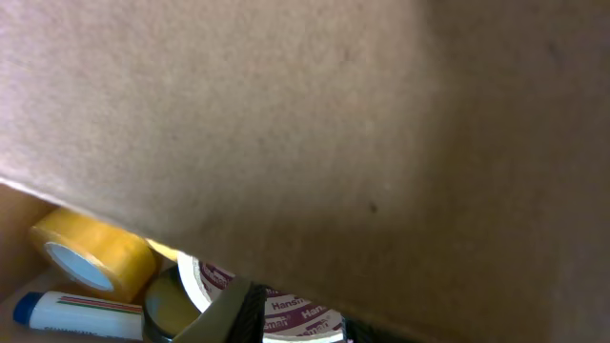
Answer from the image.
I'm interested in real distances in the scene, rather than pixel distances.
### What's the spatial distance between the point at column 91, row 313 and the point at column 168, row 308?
~0.04 metres

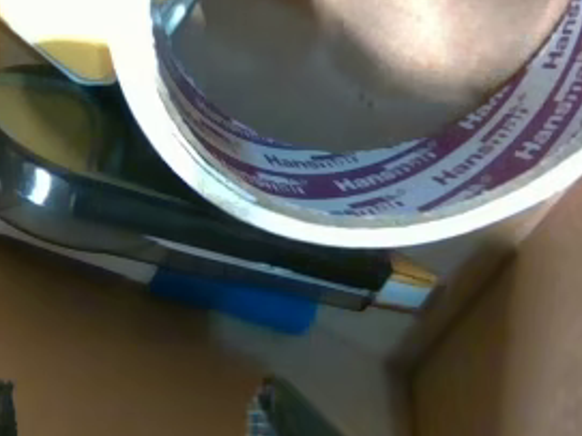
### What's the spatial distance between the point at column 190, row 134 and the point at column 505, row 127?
~0.06 metres

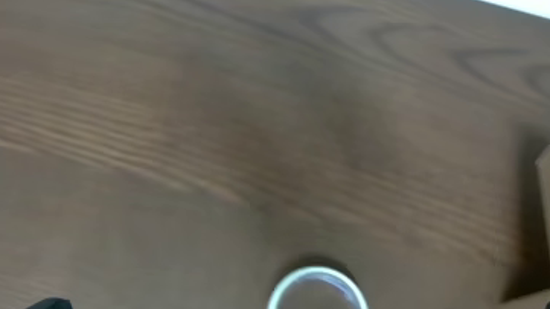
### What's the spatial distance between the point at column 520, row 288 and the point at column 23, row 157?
~0.52 metres

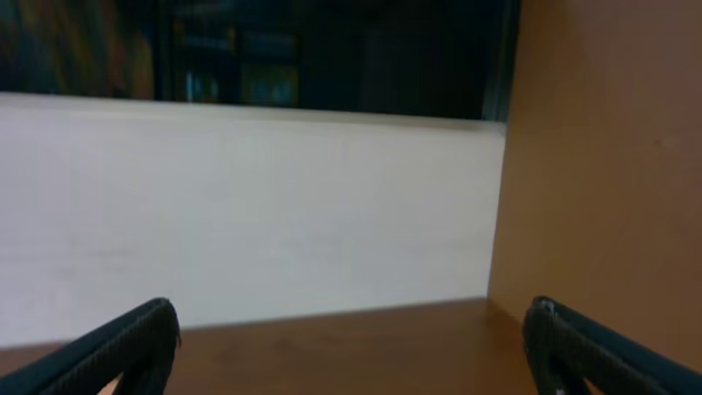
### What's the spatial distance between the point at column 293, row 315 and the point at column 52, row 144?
~0.47 metres

